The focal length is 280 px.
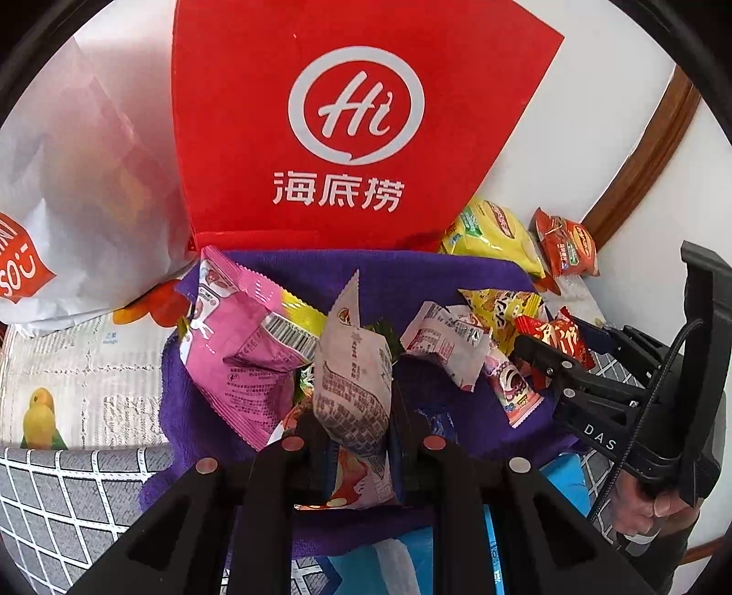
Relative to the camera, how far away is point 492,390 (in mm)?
219

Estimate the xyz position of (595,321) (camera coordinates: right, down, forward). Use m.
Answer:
(0.386, 0.005, 0.343)

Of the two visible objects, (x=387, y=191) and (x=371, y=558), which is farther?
(x=387, y=191)

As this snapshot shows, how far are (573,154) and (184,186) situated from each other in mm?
512

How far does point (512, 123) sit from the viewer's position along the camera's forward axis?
144 millimetres

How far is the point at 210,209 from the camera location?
171 millimetres

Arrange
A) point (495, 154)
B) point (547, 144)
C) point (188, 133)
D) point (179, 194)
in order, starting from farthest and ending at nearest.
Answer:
point (547, 144)
point (179, 194)
point (495, 154)
point (188, 133)

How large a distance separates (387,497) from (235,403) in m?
0.099

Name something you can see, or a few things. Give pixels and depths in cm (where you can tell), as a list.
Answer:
- pink bag (243,348): 12.5 cm
- purple cloth-lined basket (412,275): 25.5 cm
- white plastic bag (69,183)
- pale pink-grey snack packet (352,375): 8.8 cm

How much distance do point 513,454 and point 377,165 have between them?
24.7 centimetres

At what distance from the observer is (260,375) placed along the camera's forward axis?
13.3 cm

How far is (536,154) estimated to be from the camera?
29.6cm

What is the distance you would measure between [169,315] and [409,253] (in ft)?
0.705

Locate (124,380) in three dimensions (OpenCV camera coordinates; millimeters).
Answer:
(-180, 47, 154)

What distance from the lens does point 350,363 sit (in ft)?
0.293

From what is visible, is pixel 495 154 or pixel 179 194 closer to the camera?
pixel 495 154

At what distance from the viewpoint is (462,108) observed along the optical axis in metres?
0.136

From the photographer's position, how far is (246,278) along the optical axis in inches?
6.03
